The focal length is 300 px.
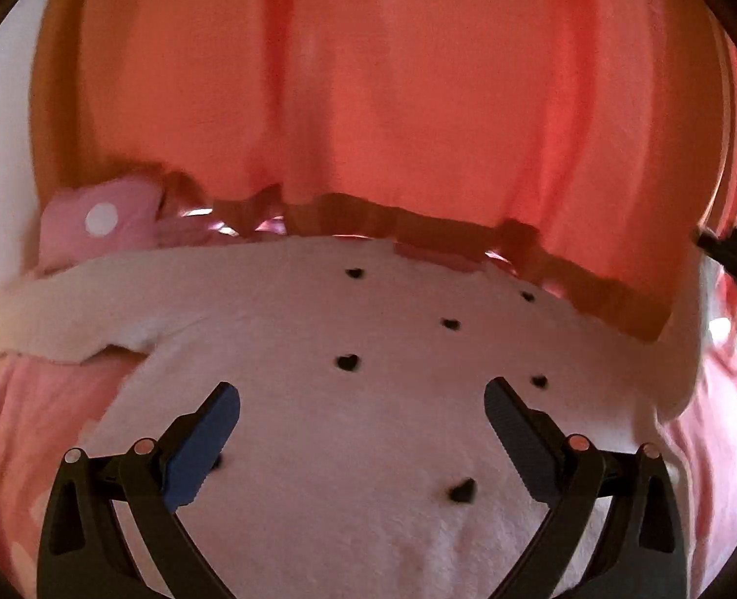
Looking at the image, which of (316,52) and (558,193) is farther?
(558,193)

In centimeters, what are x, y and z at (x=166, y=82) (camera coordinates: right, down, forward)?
(-23.5, -25.6, 22.3)

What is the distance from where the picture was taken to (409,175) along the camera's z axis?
0.314 m

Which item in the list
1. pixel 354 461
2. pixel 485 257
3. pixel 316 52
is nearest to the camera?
pixel 354 461

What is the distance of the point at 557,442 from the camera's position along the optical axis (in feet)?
0.210

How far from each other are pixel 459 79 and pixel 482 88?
0.086 ft

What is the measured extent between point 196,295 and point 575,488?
1.101 feet

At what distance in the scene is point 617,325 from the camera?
0.306m

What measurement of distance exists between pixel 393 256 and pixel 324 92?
0.706 ft

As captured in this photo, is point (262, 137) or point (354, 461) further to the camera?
point (262, 137)

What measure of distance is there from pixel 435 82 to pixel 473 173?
110mm

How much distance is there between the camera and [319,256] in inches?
13.89

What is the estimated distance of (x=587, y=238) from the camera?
0.284m

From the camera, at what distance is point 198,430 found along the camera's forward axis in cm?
7.1

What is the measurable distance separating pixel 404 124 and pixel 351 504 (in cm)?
33.3

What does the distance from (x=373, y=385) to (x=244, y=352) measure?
112 millimetres

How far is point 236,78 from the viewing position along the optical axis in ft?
0.775

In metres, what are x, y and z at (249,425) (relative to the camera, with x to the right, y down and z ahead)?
(-0.081, 0.087, 0.184)

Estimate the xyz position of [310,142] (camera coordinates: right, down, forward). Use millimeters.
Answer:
(-62, -171, 293)

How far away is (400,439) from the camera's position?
0.627 ft

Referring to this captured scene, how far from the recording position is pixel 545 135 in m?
0.259

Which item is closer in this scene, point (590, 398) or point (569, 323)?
point (590, 398)

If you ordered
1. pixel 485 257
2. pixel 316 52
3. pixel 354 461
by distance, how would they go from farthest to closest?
pixel 485 257 → pixel 316 52 → pixel 354 461
